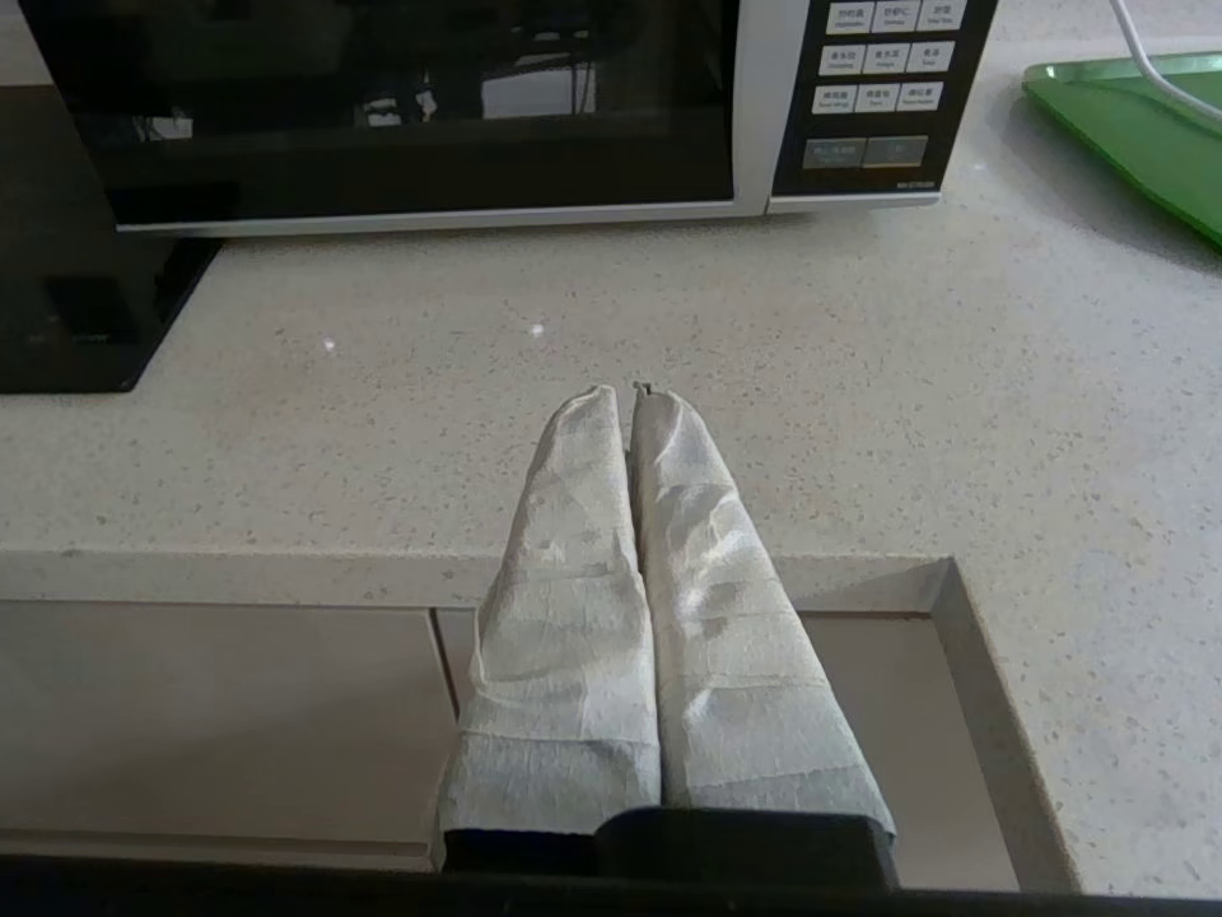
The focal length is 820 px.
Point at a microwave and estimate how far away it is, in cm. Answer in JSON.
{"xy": [281, 116], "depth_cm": 44.7}
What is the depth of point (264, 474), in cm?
36.5
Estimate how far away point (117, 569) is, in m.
0.356
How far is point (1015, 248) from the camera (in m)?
0.469
